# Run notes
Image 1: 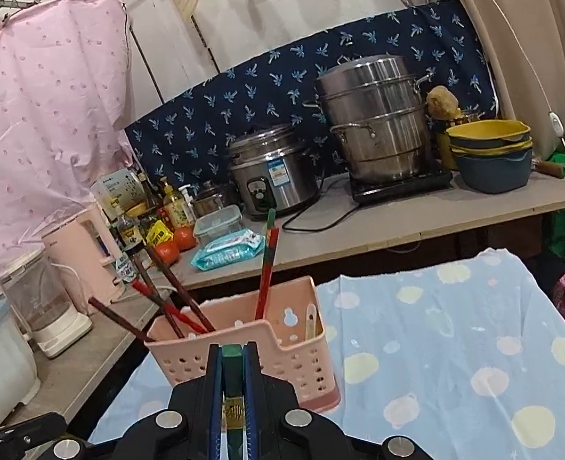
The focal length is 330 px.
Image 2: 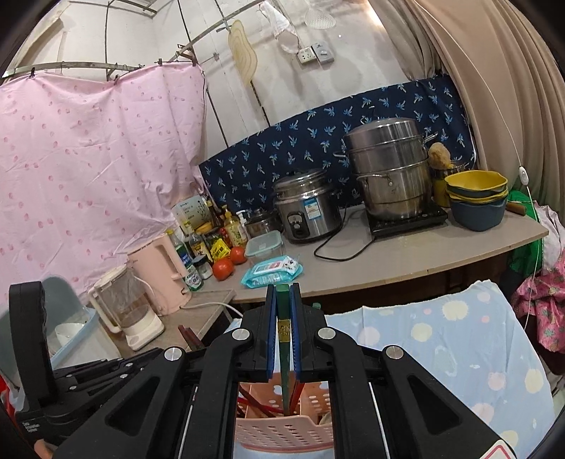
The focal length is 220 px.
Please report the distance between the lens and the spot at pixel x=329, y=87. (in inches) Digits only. 36
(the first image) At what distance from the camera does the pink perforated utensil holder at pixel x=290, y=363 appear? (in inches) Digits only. 12
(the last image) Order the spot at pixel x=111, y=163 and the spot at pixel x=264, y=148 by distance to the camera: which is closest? spot at pixel x=111, y=163
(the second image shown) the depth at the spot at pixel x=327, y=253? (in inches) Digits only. 28
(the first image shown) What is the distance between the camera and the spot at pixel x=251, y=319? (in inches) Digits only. 14
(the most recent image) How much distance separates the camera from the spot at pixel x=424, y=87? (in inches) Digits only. 26
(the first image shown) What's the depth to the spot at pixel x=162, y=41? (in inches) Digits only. 47
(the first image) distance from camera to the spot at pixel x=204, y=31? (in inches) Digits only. 46
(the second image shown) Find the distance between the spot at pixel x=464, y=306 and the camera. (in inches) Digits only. 13
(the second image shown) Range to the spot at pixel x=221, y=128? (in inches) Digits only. 45
